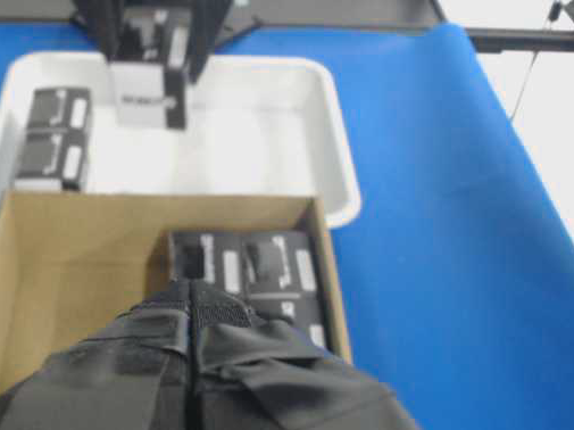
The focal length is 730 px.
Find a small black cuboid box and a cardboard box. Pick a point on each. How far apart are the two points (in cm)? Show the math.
Small black cuboid box: pixel (53, 156), depth ≈ 53.6 cm
Cardboard box: pixel (72, 258), depth ≈ 53.8 cm
Offset across the image ≈ 7.6 cm
Depth offset = 53.8 - 53.6 = 0.2 cm
Total distance = √(offset across the image² + depth offset²) = √(7.6² + 0.2²) = 7.6 cm
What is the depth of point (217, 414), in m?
0.10
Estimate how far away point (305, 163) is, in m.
0.64
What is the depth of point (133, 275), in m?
0.54
